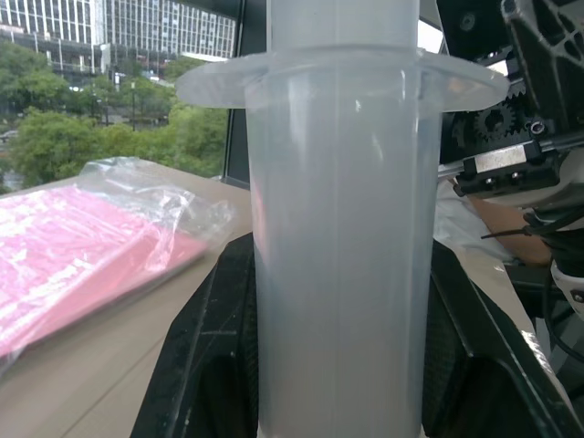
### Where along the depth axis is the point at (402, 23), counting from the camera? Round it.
around 0.06 meters

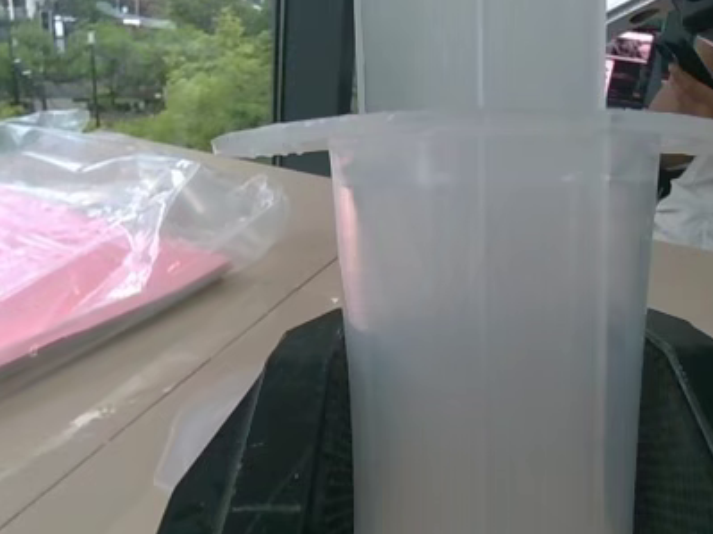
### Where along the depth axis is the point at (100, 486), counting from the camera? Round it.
around 0.27 meters

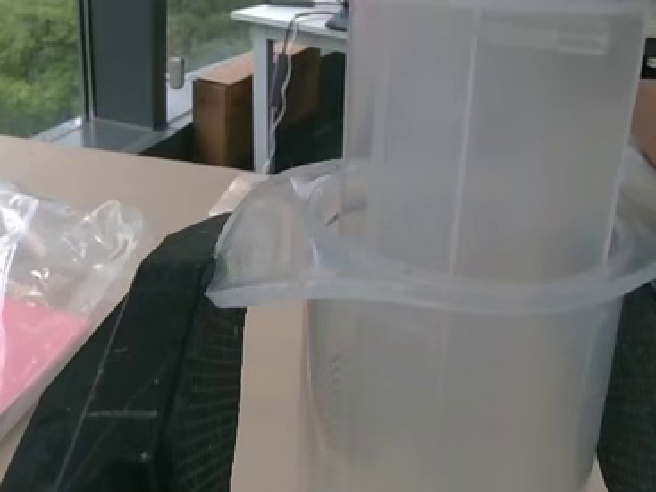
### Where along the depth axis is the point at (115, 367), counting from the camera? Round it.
around 0.07 meters

